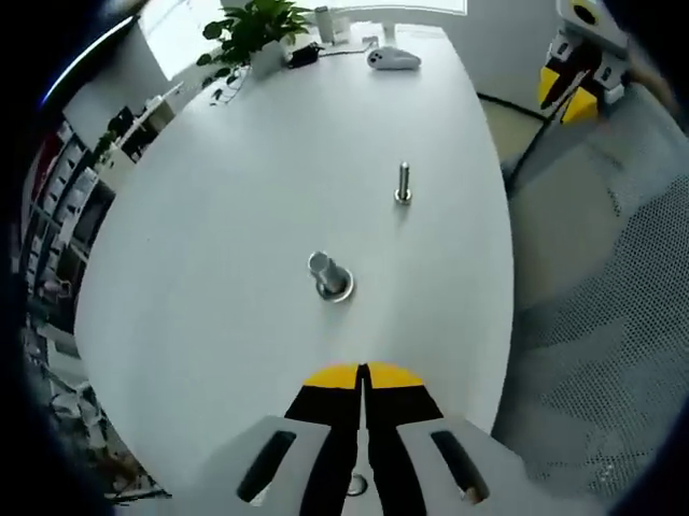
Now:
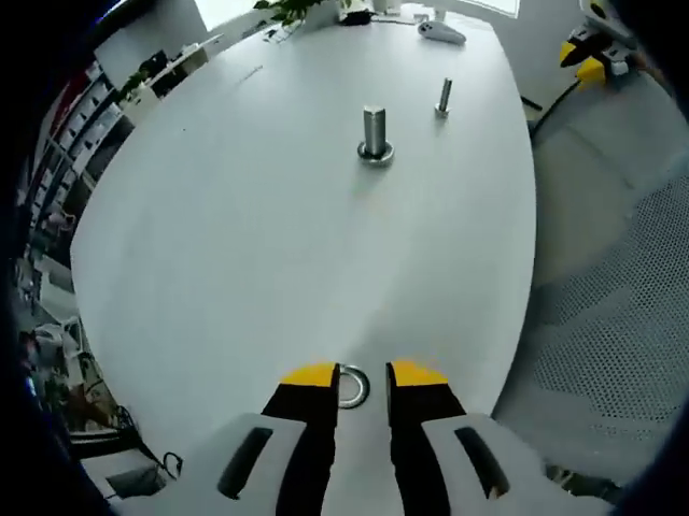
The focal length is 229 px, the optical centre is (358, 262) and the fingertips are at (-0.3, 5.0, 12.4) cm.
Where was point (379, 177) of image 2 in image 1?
[345, 311]
